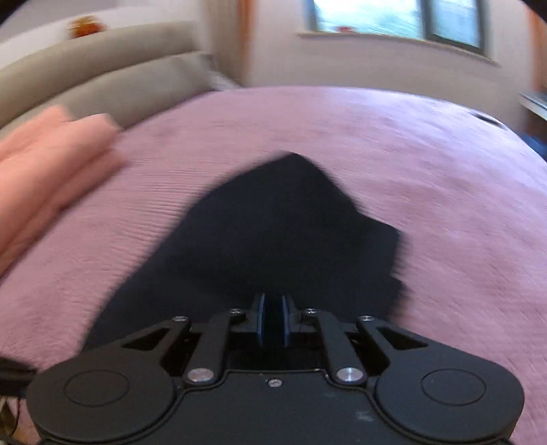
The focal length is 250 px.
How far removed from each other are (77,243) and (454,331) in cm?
60.3

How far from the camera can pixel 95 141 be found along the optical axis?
1.783ft

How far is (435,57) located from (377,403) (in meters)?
2.230

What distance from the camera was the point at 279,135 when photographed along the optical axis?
0.637 metres

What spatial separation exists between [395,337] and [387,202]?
0.337 meters

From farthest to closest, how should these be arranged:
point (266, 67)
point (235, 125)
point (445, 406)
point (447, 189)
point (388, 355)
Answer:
point (266, 67)
point (235, 125)
point (447, 189)
point (388, 355)
point (445, 406)

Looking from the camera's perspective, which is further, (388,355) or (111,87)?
(111,87)

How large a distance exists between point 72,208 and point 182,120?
2.098 feet

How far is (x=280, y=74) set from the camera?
1867mm

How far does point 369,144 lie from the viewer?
551 mm

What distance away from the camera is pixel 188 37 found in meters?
1.260

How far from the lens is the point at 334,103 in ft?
2.939

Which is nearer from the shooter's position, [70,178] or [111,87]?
[70,178]

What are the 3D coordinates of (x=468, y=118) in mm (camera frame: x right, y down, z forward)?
(854, -534, 789)

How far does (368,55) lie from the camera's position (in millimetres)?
1506

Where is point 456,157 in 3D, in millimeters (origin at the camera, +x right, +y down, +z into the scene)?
(446, -201, 485)

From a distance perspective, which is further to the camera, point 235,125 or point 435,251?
point 235,125

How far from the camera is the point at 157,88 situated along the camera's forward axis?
1153 millimetres

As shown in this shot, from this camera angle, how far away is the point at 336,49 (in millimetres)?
1570

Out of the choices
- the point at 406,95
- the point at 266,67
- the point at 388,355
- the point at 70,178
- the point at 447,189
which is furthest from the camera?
the point at 266,67

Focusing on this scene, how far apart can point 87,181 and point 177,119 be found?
584 mm

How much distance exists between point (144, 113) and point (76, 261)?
109.8 centimetres

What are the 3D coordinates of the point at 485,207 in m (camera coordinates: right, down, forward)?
(0.371, -0.055, 0.333)
